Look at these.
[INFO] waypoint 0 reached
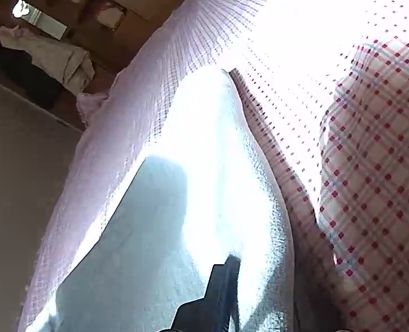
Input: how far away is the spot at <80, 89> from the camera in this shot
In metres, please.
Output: 3.09 m from the camera.
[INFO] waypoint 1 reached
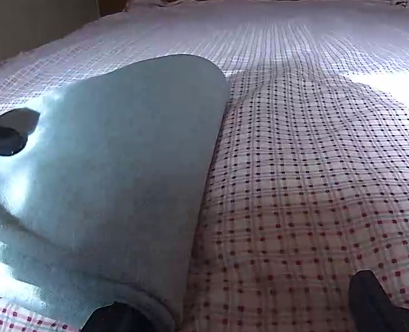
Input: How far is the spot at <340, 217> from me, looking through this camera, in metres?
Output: About 0.14 m from the camera.
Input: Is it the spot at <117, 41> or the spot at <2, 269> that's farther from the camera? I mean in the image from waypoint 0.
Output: That's the spot at <117, 41>.
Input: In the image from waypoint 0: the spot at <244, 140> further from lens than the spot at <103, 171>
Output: Nope.
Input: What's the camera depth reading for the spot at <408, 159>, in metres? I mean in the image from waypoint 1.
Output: It's about 0.17 m away.
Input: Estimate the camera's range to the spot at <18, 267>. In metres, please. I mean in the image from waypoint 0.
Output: Looks like 2.04 m.
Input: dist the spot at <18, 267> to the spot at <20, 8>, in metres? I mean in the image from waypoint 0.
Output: Roughly 2.53 m in a straight line.
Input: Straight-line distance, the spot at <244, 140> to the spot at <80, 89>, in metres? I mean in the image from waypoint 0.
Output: About 3.26 m.
